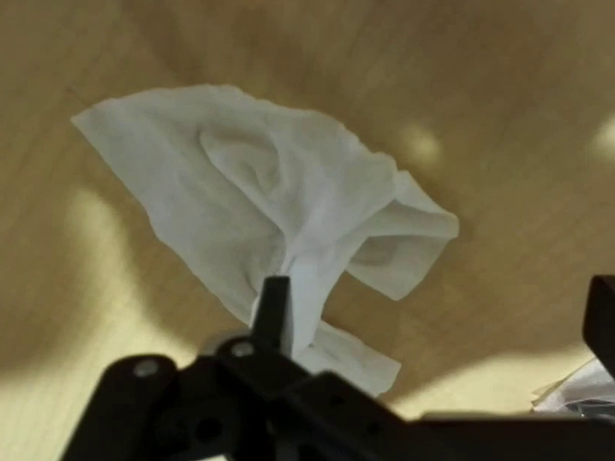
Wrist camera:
I'd like the distance from the camera to the point at (332,131).
A) 11.0 cm
B) 18.3 cm
C) 30.3 cm
B) 18.3 cm
I'd like the distance from the camera to the point at (54,167).
A) 10.1 cm
B) 41.0 cm
C) 5.0 cm
D) 20.3 cm
D) 20.3 cm
I'd like the distance from the camera to the point at (547,296).
A) 22.2 cm
B) 15.3 cm
A) 22.2 cm
I'd like the distance from the camera to the point at (324,430).
A) 15.2 cm
B) 27.4 cm
C) 8.4 cm
C) 8.4 cm
I'd like the distance from the camera to the point at (301,47).
A) 17.1 cm
B) 24.9 cm
C) 52.2 cm
D) 36.0 cm
A) 17.1 cm
I'd like the distance from the camera to the point at (477,273).
A) 21.7 cm
B) 39.6 cm
A) 21.7 cm
Depth to the point at (538,147), please.
A) 11.9 cm
B) 28.3 cm
C) 43.6 cm
D) 18.4 cm
D) 18.4 cm
How far does the point at (54,167) sit from the point at (538,147)?
A) 17.1 cm
B) 11.4 cm
C) 25.7 cm
A) 17.1 cm
